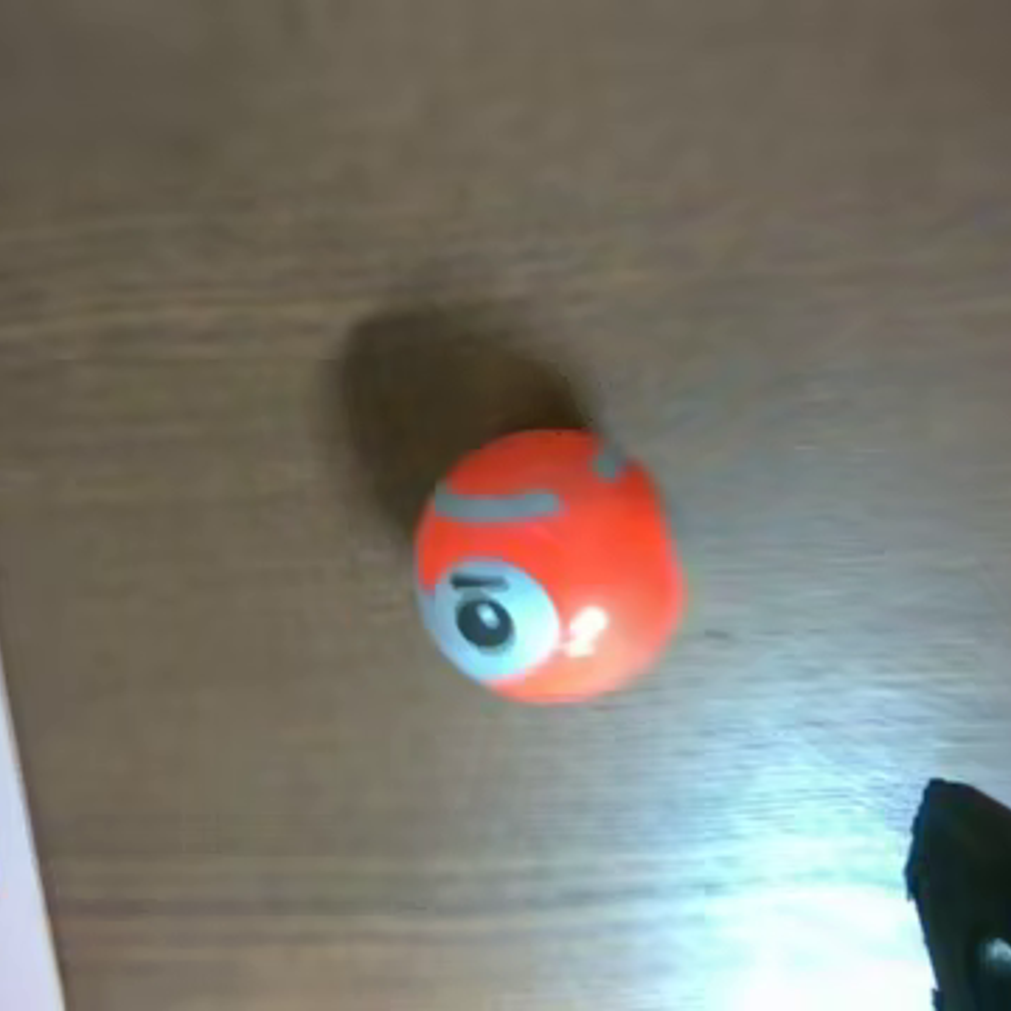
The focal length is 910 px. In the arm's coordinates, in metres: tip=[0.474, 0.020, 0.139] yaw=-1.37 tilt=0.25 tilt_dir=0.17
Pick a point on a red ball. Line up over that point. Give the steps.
Red ball: pixel (551, 577)
Where the gripper would land: (426, 580)
Error right in the picture ≈ 0.025 m
Error up in the picture ≈ 0.004 m
Picture right, in the arm's axes = (cos(yaw), sin(yaw)) = (cos(-1.37), sin(-1.37)) = (0.199, -0.980)
Picture up, in the arm's axes = (-sin(yaw), cos(yaw)) = (0.980, 0.199)
Move = error right × picture right + error up × picture up = 0.025 × (0.199, -0.980) + 0.004 × (0.980, 0.199) = (0.009, -0.024) m
New position = tip + move = (0.474, 0.020) + (0.009, -0.024) = (0.483, -0.004) m
Distance to move = √(0.009² + (-0.024)²) = 0.026 m
Lined up before the move (within 0.02 m)? 0.026 ≥ 0.02, so no
